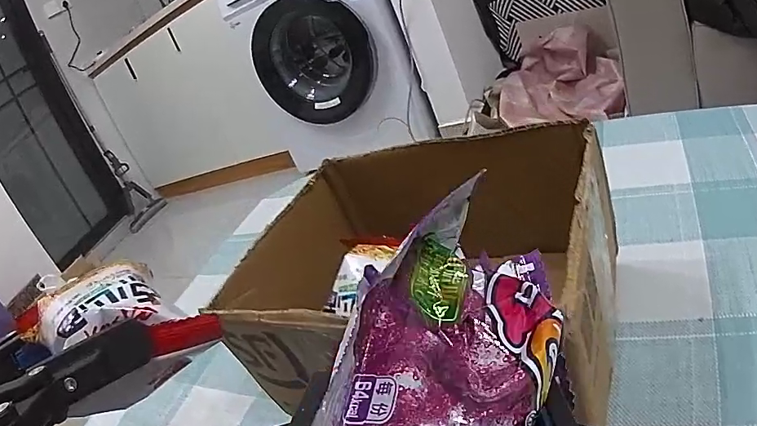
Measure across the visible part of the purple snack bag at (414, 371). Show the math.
Physical span: about 4.5 cm
Opposite edges: (341, 345), (536, 416)
Span in pixels = sqrt((536 - 341)^2 + (416 - 345)^2) = 208 px
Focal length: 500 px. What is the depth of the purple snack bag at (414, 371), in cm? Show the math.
Distance from the camera = focal length * physical span / span in pixels = 500 * 4.5 / 208 = 10.8 cm
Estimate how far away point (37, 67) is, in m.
2.154
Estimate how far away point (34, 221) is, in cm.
221.0
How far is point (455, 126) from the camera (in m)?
1.883
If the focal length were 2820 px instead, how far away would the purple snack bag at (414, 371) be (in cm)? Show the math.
Distance from the camera = focal length * physical span / span in pixels = 2820 * 4.5 / 208 = 61.0 cm
